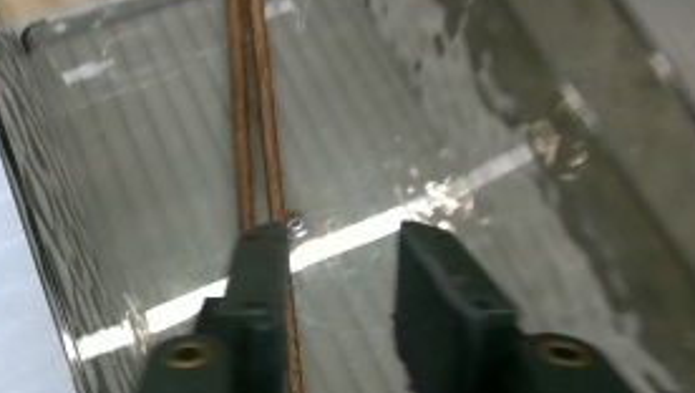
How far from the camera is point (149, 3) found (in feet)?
0.80

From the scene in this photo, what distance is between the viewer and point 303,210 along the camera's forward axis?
8.63 inches

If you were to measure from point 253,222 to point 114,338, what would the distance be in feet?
0.22

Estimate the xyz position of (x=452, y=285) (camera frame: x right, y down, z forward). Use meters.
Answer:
(0.016, 0.014, 0.083)

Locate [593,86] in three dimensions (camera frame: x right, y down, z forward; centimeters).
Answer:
(8.5, -3.8, 20.1)

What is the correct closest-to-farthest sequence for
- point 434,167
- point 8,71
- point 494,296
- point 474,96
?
point 494,296 < point 8,71 < point 474,96 < point 434,167

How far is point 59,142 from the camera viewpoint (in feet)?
0.70

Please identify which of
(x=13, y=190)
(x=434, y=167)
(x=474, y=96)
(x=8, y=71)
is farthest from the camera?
(x=434, y=167)

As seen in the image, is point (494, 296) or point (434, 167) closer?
point (494, 296)

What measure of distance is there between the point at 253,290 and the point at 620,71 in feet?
0.51

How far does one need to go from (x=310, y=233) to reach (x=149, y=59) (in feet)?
0.34

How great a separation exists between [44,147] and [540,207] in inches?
6.87

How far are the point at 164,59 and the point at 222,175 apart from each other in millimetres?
61

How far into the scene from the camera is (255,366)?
0.07 meters

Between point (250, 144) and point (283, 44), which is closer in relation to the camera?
point (250, 144)

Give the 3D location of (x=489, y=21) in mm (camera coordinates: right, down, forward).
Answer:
(46, -57, 186)

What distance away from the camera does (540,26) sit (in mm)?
214

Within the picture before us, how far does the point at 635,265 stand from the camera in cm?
16.6

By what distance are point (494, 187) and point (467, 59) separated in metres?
0.05

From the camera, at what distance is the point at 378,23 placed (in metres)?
0.25

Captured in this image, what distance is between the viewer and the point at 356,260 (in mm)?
214

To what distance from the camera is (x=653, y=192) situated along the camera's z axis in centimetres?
19.0

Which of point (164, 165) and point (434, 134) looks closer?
point (164, 165)
